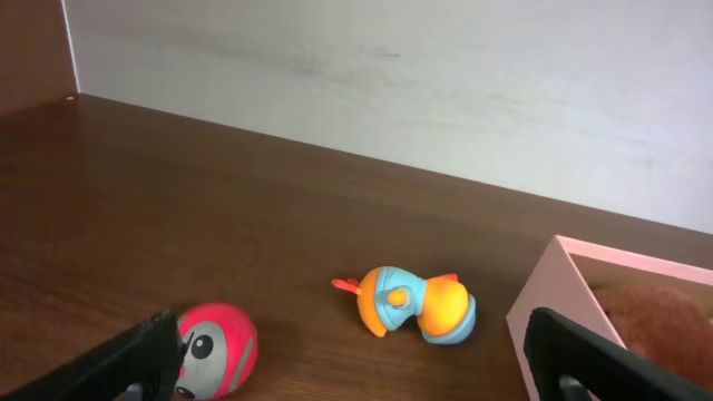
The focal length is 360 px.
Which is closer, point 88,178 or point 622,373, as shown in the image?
point 622,373

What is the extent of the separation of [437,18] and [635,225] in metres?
0.455

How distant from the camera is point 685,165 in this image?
1.843 feet

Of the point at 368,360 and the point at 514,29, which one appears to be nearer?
the point at 368,360

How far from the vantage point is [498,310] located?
1.177 ft

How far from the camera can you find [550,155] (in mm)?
583

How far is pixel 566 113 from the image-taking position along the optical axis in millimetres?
549

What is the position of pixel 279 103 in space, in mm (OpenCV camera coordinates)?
(-130, -163, 600)

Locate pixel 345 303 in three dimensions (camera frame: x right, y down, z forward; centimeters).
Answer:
(-1.1, 9.3, 33.0)

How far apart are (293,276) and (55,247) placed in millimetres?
216

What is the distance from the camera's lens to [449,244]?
0.443 metres

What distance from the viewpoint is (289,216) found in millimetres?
434

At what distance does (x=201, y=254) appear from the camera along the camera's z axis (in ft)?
1.152

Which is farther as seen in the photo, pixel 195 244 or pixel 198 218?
pixel 198 218

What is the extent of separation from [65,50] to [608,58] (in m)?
0.845

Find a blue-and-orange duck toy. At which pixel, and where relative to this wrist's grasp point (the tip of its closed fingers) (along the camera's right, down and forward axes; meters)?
(407, 303), offset (0.040, 0.046, 0.187)

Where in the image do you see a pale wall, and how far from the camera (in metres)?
(446, 78), 0.548 metres

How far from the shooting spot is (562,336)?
0.080 meters

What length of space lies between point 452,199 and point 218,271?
34.8cm
